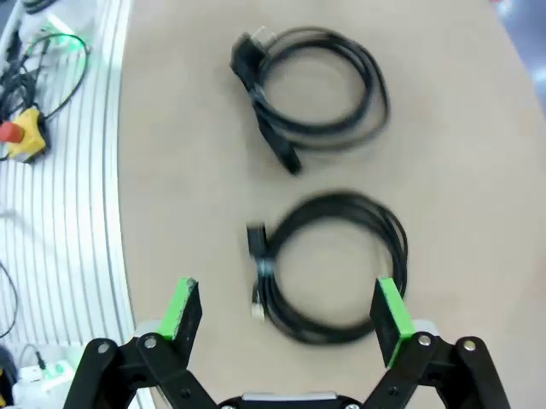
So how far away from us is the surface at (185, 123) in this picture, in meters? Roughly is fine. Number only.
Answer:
0.32
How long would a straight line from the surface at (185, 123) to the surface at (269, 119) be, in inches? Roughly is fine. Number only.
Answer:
4
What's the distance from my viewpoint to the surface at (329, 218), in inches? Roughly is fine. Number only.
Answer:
12
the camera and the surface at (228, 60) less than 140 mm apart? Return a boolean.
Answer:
false
